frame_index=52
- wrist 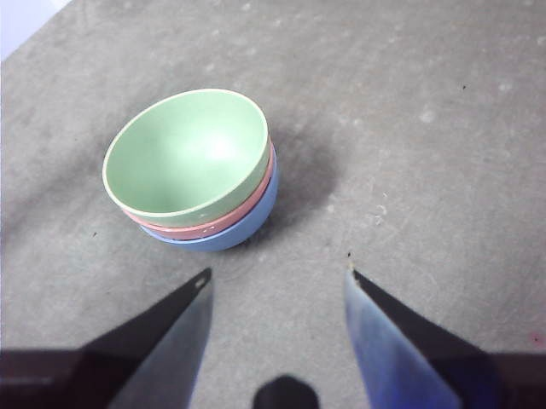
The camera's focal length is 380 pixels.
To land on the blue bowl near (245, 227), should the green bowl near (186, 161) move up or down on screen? Down.
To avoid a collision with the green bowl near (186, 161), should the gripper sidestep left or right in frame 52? Right.
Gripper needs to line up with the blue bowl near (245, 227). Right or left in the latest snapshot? Left.
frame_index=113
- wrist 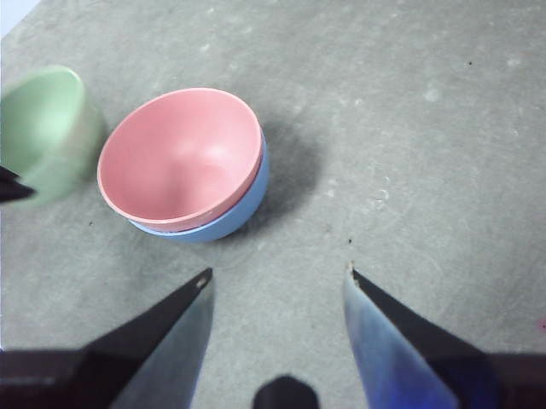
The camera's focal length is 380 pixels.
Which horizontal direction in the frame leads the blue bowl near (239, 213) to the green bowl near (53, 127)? Left.
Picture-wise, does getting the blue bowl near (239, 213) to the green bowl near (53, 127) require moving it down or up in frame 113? Up.
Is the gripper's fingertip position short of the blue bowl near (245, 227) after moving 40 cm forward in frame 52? No.
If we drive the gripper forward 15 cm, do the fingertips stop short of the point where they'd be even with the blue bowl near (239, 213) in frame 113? Yes.
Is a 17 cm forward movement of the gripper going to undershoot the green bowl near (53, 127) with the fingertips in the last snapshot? Yes.
